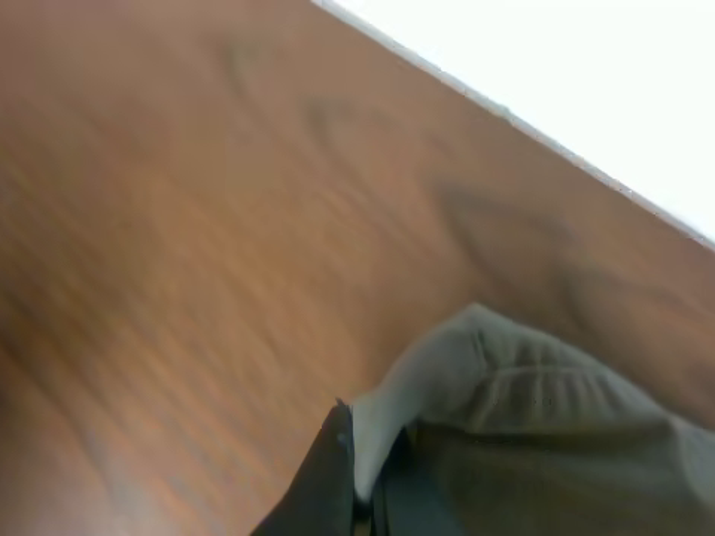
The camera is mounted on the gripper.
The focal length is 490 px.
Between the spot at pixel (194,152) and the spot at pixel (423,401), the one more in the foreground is the spot at pixel (423,401).
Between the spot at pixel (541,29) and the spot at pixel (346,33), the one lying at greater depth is the spot at pixel (346,33).
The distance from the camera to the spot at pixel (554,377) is 28 cm.
